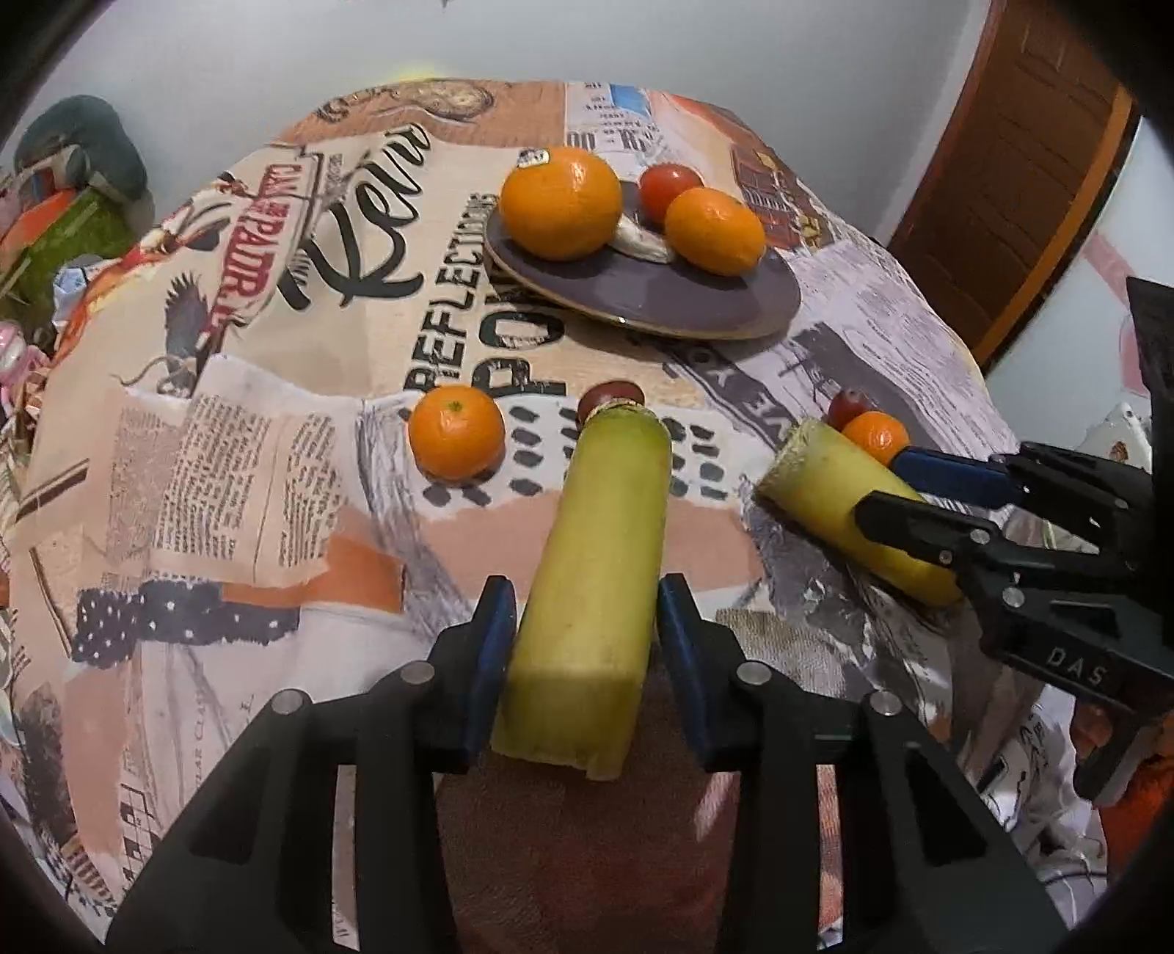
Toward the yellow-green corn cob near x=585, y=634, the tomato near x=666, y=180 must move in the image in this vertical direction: down.
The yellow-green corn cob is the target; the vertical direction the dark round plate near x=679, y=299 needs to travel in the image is down.
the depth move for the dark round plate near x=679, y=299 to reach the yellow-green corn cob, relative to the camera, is closer
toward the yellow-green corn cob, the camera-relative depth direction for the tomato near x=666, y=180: closer
